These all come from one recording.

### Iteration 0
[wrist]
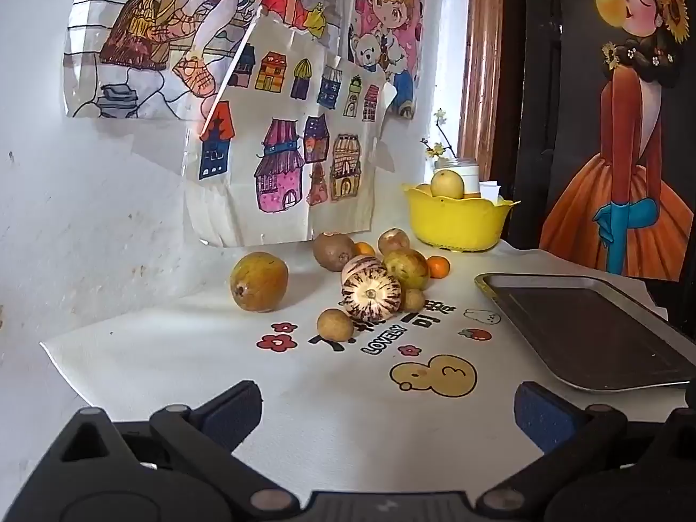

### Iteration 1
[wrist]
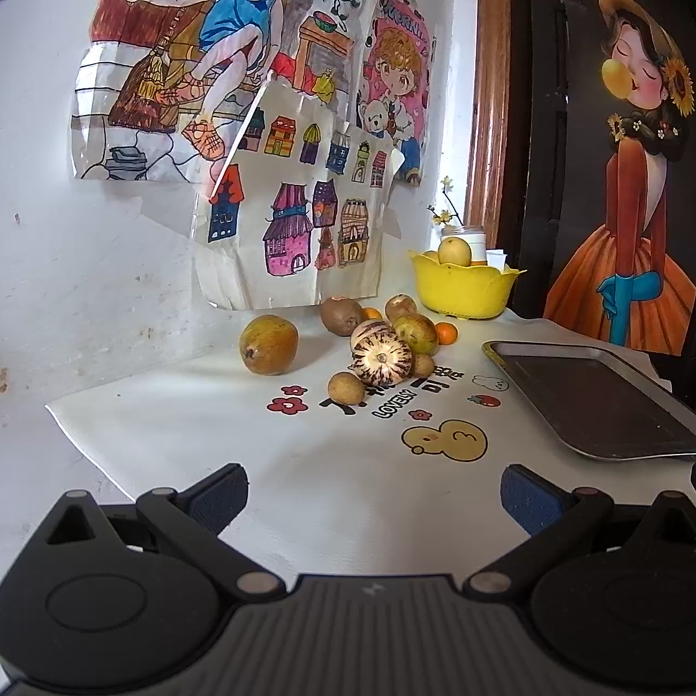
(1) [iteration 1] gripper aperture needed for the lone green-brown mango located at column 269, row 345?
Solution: Roughly 5.3 centimetres.
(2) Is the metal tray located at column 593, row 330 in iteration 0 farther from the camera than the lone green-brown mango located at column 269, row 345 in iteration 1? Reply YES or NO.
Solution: YES.
